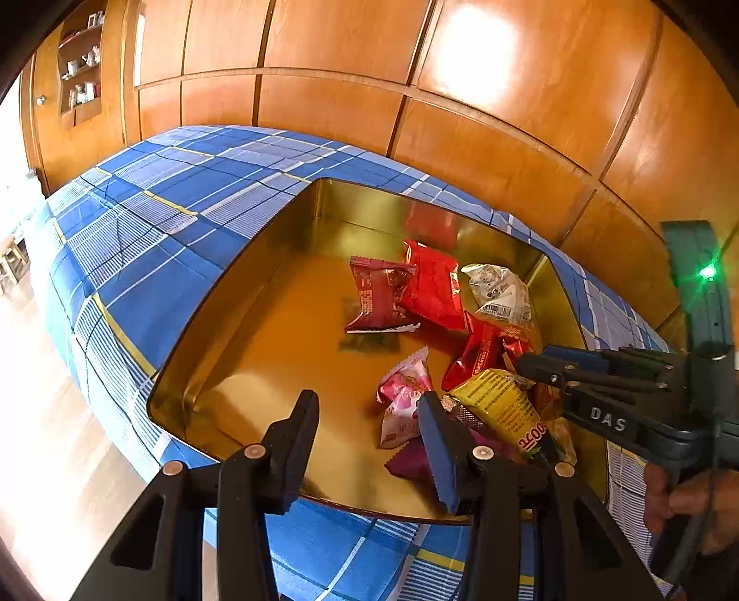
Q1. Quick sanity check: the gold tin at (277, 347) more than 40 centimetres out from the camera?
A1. no

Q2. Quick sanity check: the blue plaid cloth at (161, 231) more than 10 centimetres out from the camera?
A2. yes

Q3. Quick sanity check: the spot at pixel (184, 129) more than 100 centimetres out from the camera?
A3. no

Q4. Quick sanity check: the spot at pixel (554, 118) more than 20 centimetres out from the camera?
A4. yes

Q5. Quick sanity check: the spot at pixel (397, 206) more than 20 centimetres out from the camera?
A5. yes

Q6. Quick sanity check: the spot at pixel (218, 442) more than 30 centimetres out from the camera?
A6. no

